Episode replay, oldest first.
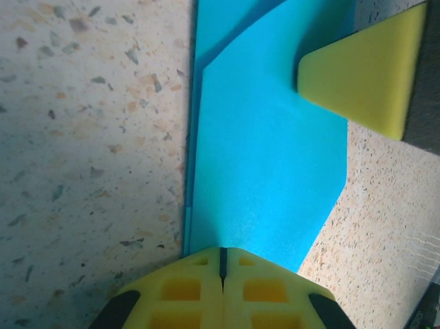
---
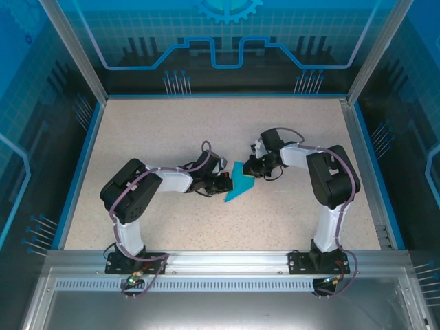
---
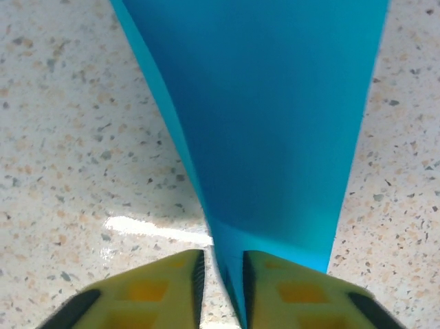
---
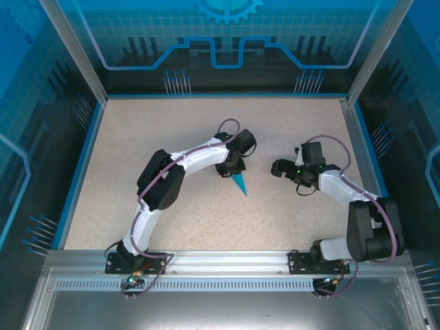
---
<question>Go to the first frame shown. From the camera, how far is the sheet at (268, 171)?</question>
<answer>Roughly 100 millimeters from the viewpoint.</answer>
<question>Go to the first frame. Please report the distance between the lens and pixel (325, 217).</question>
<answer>Approximately 136 millimeters.</answer>
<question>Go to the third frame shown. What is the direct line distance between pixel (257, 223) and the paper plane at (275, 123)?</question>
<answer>41 millimeters or so.</answer>
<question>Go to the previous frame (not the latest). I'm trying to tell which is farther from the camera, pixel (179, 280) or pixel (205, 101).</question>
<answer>That's pixel (205, 101).</answer>
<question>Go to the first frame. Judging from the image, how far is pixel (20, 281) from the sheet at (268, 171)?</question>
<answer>Around 78 millimeters, point to point.</answer>
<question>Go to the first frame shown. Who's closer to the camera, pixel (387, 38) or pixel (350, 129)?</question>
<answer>pixel (387, 38)</answer>
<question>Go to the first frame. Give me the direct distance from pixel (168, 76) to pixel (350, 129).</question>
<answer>About 113 millimeters apart.</answer>
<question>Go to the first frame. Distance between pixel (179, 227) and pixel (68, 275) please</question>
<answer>Somewhere around 31 millimeters.</answer>
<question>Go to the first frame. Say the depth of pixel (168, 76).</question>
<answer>About 72 millimeters from the camera.</answer>
